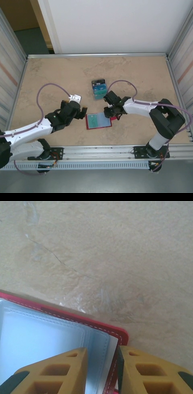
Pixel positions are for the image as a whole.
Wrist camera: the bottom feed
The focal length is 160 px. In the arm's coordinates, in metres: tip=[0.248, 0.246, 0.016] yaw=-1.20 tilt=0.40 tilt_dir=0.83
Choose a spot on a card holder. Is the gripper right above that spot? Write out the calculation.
Card holder: at (55, 311)
Going straight down, the gripper lands at: (104, 351)
Error right in the image ≈ -0.032 m
Error up in the image ≈ 0.023 m
Image right, in the arm's axes = (cos(yaw), sin(yaw)) = (cos(-1.20), sin(-1.20)) = (0.362, -0.932)
Image up, in the arm's axes = (-sin(yaw), cos(yaw)) = (0.932, 0.362)
Move = error right * image right + error up * image up = -0.032 * (0.362, -0.932) + 0.023 * (0.932, 0.362) = (0.010, 0.038) m
Goal = tip + move = (0.248, 0.246) + (0.010, 0.038) = (0.258, 0.284) m
Length of the move = sqrt(0.010^2 + 0.038^2) = 0.039 m
Lined up (within 0.02 m)? 0.039 >= 0.02, so no
